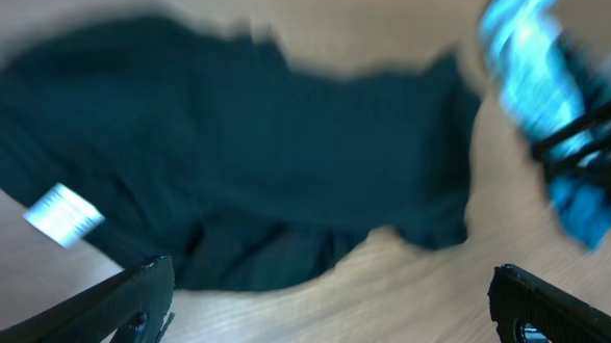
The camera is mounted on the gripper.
1. How far is the dark fabric at (244, 160) displaced sideways from the gripper fingers?
A: left 3.2 inches B: right 3.2 inches
A
2. fingers to the small white tag how far
A: 4.5 inches B: 9.8 inches
B
3. If the hand keeps moving straight where it points, how far until the fingertips are level with the dark fabric at (244, 160)?
A: 8.0 inches B: 12.7 inches
A
